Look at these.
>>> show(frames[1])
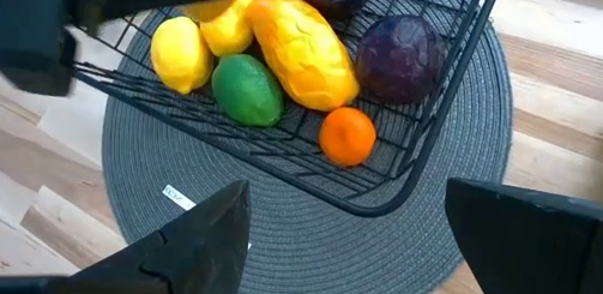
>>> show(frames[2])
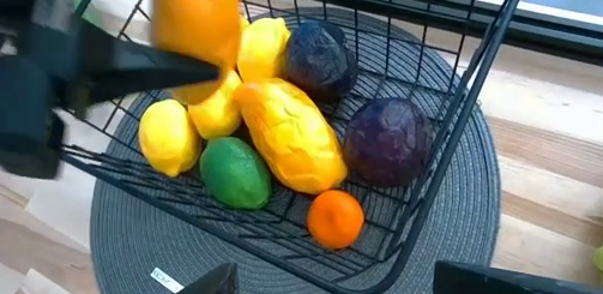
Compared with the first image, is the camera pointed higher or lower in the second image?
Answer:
higher
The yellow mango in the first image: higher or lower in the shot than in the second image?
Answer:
higher
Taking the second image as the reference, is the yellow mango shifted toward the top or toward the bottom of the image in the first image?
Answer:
toward the top
